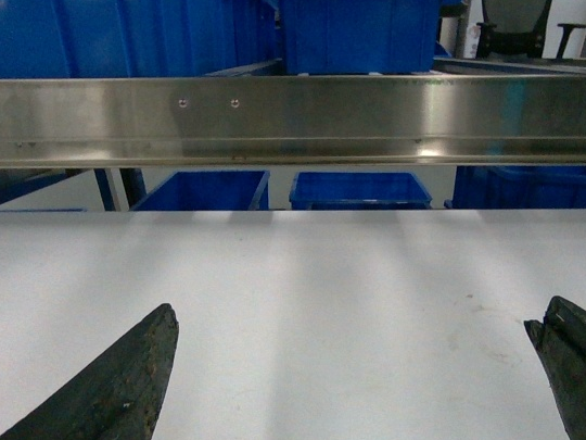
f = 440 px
Of pixel <128, 193> and pixel <106, 420>, is the latter farther from the camera? True or false? Answer: False.
I'd like to know which is nearer the camera: pixel <313, 434> or pixel <558, 130>. Answer: Pixel <313, 434>.
Depth order question: does pixel <387, 406> come after pixel <151, 107> going away from the camera? True or false? Answer: False.
Given 67 inches, is pixel <403, 12> nearer the camera than that? True or false? Answer: True.
Determine the distance from pixel <558, 130> to pixel <151, 107>. (Unit: inches) Answer: 17.6 inches.
What is the true 3D distance from pixel <128, 193> to pixel <106, 420>? (Unit: inches) Answer: 53.8 inches.
